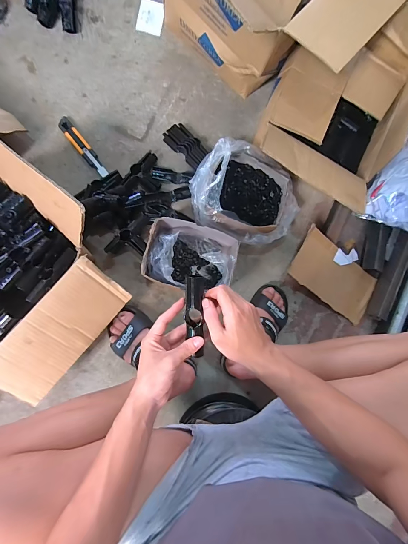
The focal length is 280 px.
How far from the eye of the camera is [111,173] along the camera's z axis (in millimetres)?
718

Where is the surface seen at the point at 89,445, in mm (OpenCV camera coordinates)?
(-175, 265, 434)

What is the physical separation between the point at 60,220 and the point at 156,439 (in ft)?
1.428

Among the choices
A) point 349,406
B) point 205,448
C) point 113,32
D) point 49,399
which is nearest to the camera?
point 349,406

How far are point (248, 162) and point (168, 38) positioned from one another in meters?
0.427

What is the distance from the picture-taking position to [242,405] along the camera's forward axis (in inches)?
28.71

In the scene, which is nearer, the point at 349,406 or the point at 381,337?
the point at 349,406

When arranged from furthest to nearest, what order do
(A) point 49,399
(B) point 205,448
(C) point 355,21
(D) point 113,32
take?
(D) point 113,32 > (A) point 49,399 > (C) point 355,21 > (B) point 205,448

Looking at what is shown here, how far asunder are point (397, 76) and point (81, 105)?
2.618 ft

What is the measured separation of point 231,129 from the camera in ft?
2.531

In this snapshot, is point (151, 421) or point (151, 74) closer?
point (151, 421)

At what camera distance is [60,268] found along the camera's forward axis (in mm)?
571

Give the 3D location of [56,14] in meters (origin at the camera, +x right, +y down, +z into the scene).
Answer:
(-0.378, -0.660, 0.728)

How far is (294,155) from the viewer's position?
23.48 inches

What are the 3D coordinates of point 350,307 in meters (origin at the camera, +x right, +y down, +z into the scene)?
(0.407, 0.098, 0.792)

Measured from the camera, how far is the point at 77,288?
0.578 metres

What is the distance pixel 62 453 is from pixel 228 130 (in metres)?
0.788

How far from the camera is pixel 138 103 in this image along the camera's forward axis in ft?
2.475

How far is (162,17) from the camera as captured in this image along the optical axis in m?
0.777

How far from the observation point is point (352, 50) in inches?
21.02

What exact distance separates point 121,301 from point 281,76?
662 mm

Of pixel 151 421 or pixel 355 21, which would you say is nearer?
pixel 151 421

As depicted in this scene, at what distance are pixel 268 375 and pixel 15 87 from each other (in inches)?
35.12
